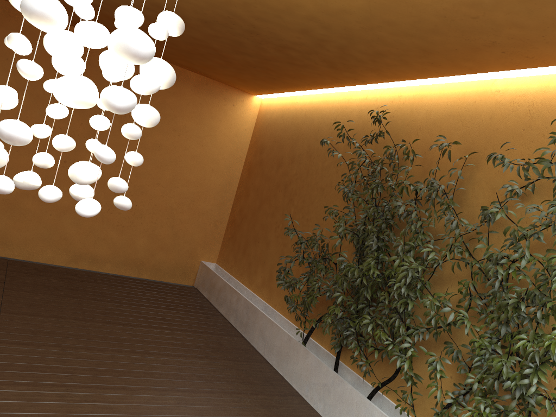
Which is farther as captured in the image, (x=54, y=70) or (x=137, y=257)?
(x=137, y=257)

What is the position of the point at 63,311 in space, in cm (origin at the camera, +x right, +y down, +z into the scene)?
(-213, 102, 477)

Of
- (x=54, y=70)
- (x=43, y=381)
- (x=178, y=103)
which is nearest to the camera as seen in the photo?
(x=43, y=381)

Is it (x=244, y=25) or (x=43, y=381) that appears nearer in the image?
(x=43, y=381)

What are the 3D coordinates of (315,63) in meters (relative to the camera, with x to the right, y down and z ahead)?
(0.35, -1.38, 4.56)

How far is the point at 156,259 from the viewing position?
693 cm

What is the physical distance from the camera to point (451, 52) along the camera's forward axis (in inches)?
132

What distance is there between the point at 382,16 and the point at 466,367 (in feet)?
7.69

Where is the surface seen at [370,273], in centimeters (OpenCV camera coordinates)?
(69, 48, 356)

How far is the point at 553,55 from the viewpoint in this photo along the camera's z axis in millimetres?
2937

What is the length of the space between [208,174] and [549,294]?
5.16 meters

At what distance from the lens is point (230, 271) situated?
270 inches

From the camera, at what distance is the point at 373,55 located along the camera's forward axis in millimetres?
3858

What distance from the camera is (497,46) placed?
3.04 meters

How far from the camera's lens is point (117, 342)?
439cm

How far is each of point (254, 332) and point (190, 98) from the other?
11.1ft

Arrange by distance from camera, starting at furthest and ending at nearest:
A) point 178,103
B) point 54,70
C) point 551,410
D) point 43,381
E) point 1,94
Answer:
point 178,103
point 54,70
point 43,381
point 551,410
point 1,94

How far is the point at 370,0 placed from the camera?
9.49 ft

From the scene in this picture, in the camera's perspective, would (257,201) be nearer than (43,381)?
No

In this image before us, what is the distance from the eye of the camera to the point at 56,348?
3931 millimetres

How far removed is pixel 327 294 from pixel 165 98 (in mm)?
3948

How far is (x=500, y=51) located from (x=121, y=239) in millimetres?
5259

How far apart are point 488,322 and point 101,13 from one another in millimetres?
4602
